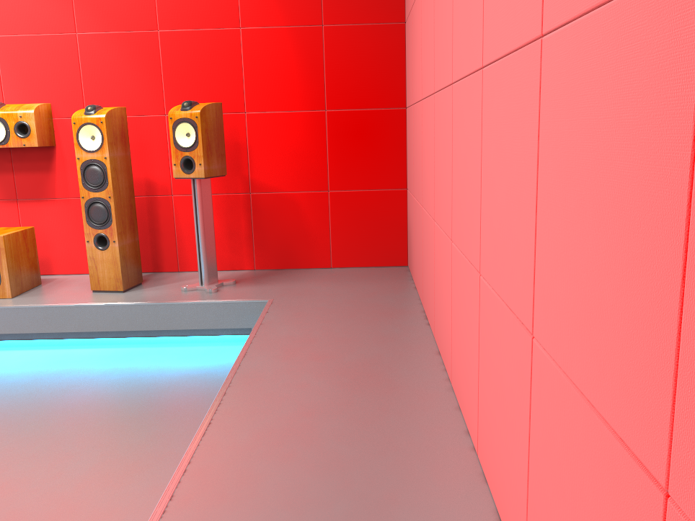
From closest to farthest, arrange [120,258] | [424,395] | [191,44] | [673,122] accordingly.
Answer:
[673,122] → [424,395] → [120,258] → [191,44]

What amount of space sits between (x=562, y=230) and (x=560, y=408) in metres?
0.27

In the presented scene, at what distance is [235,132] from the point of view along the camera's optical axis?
158 inches

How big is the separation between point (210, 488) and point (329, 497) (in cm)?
30

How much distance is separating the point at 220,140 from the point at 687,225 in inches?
129

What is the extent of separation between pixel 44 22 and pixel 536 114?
3758 millimetres

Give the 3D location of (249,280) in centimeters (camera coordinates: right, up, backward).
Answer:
(-60, -12, -388)

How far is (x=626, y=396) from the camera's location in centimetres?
72

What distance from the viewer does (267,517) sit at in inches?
57.7

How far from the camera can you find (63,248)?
4.17 meters

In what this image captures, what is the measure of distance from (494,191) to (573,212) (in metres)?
0.52

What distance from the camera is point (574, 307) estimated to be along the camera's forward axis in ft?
2.92

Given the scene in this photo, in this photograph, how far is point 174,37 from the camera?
3.91 metres

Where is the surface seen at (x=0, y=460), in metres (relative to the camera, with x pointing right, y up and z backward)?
(-1.24, -0.71, -2.28)

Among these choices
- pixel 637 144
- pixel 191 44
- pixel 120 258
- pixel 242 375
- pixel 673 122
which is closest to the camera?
pixel 673 122

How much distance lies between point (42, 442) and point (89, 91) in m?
2.38

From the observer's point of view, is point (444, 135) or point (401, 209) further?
point (401, 209)

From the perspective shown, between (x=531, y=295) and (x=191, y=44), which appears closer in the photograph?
(x=531, y=295)

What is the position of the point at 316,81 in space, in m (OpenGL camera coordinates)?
(-0.19, 1.10, -3.94)

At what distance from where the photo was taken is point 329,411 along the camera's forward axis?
2016 mm

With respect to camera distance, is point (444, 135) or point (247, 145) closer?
point (444, 135)

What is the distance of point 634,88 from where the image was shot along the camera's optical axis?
68cm

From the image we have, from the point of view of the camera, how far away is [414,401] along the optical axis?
2.07m
